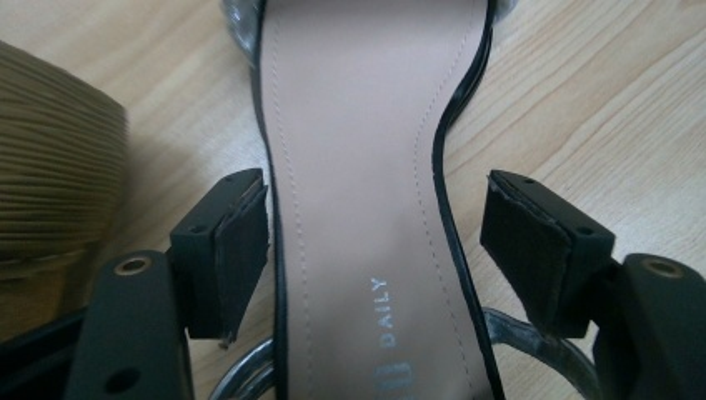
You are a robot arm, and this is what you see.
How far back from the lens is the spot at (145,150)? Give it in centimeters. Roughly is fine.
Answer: 13 centimeters.
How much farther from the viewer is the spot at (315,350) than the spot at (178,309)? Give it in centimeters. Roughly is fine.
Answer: 2 centimeters.
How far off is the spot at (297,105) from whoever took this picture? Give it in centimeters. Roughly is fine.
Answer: 11 centimeters.
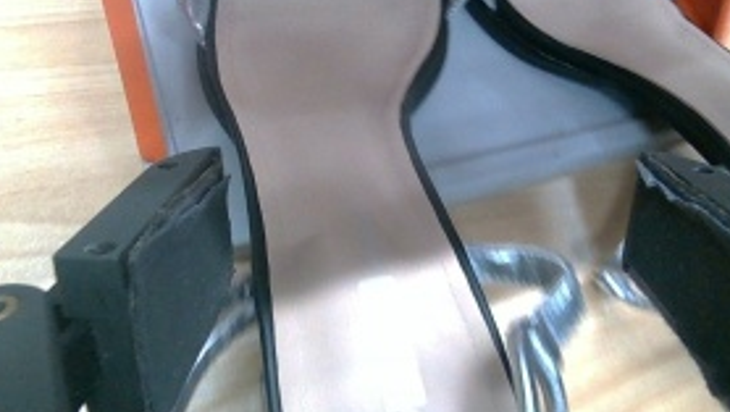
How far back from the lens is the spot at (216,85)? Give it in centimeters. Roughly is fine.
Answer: 17 centimeters.
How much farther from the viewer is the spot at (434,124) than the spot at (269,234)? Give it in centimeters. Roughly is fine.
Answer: 7 centimeters.
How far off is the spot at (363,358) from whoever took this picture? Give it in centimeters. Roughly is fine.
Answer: 12 centimeters.
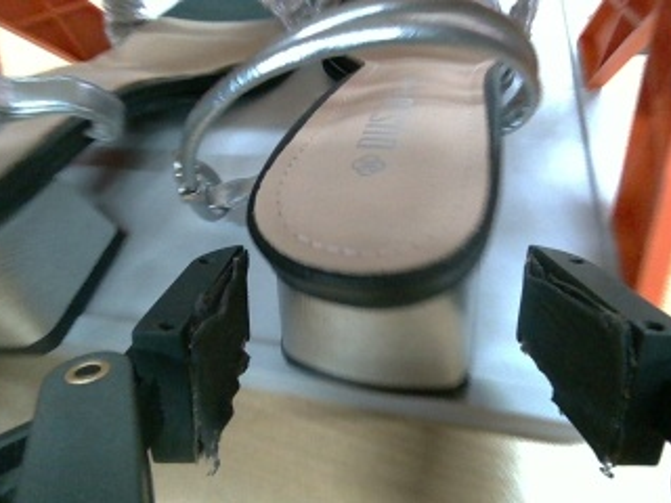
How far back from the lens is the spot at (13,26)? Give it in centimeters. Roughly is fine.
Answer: 19 centimeters.
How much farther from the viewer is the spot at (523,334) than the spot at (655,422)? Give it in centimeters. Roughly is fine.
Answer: 4 centimeters.
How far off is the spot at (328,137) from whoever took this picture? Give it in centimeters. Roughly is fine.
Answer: 11 centimeters.
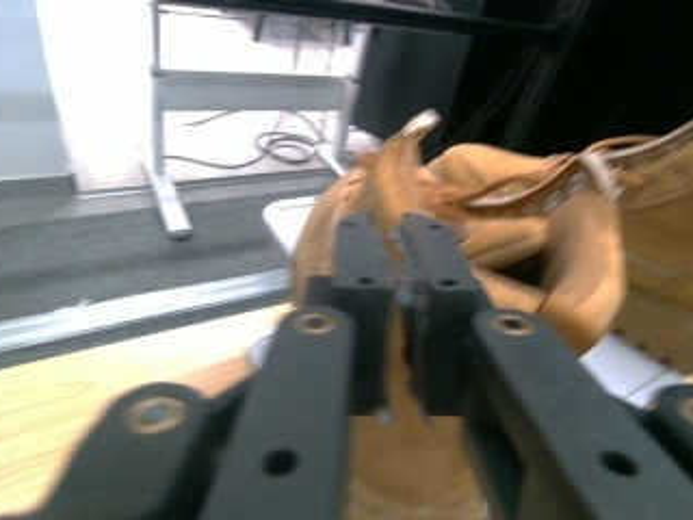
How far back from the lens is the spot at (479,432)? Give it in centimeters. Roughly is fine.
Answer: 8 centimeters.
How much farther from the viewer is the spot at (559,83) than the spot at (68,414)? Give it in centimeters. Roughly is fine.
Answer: 95 centimeters.
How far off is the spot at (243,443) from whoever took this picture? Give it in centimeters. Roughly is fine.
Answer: 5 centimeters.
